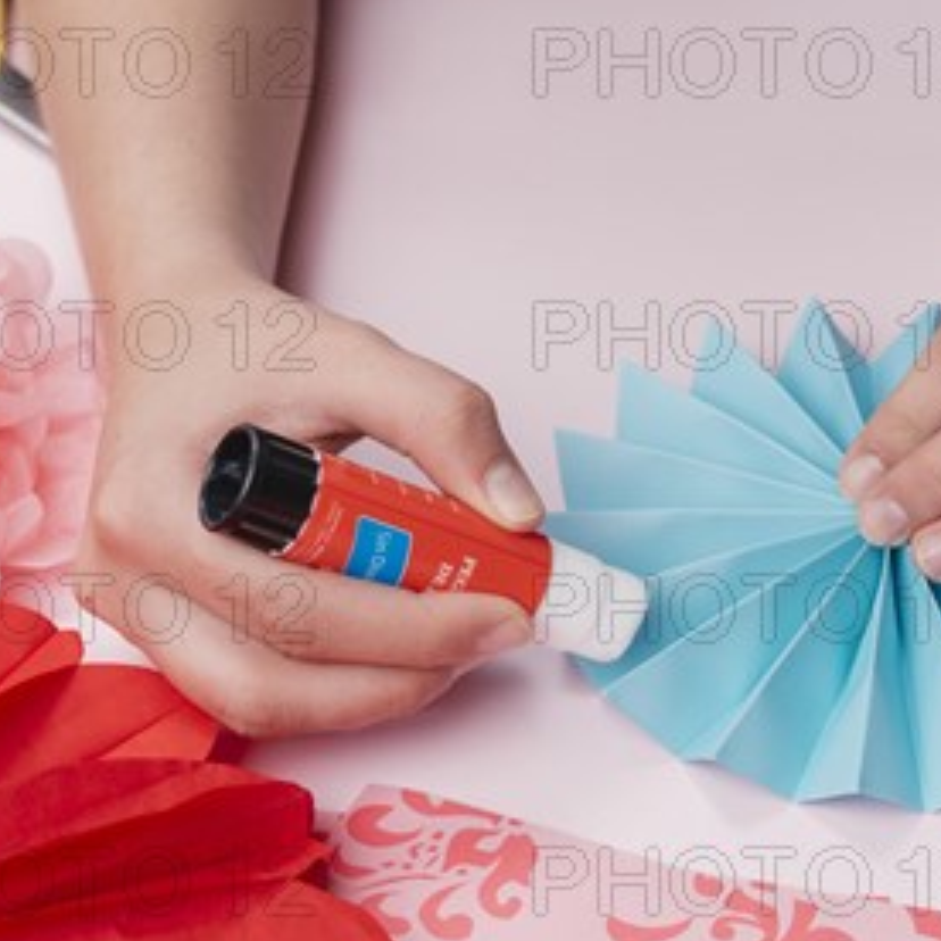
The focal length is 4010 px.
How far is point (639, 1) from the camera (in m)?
1.19
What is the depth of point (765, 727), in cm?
96.0
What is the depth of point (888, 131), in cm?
113.5
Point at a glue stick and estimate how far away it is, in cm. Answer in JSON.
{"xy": [410, 540], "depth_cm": 93.6}
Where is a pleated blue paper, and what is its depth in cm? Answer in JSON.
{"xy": [857, 611], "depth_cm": 98.2}
